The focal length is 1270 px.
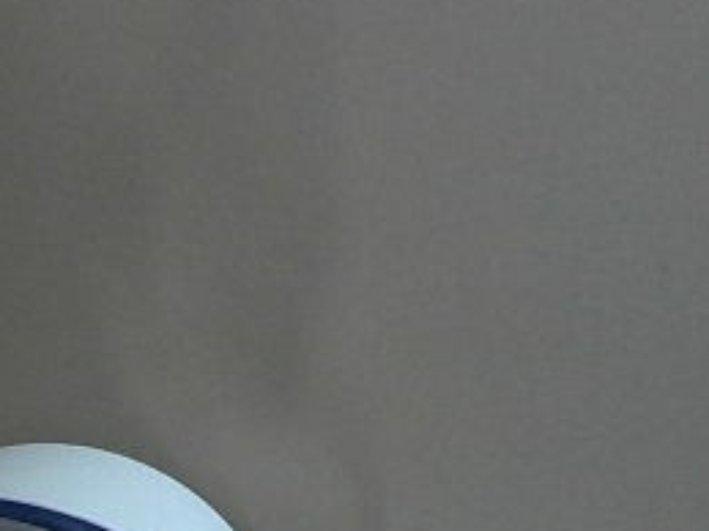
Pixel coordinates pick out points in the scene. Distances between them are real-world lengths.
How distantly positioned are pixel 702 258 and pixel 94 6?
136 millimetres

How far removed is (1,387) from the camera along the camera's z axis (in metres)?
0.256

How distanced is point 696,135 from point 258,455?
0.368 ft

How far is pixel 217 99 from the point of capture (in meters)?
0.260

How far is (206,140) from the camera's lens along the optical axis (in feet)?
0.854

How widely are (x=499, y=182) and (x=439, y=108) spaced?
0.020 meters

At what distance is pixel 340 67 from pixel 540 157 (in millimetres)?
45

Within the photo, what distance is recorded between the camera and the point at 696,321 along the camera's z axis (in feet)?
0.884

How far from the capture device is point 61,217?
0.845ft

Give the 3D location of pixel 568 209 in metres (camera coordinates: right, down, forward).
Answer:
(0.044, -0.012, 0.267)

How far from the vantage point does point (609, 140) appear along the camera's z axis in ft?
0.878

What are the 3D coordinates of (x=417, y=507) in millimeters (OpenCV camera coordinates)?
(13, 50, 264)

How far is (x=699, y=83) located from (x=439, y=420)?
0.088 m

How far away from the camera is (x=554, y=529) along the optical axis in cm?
26.7

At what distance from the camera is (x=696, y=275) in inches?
10.61

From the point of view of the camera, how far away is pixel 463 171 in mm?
265

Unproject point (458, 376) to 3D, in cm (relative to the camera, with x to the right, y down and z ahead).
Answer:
(2.1, 2.3, 26.5)

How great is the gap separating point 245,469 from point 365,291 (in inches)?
1.73
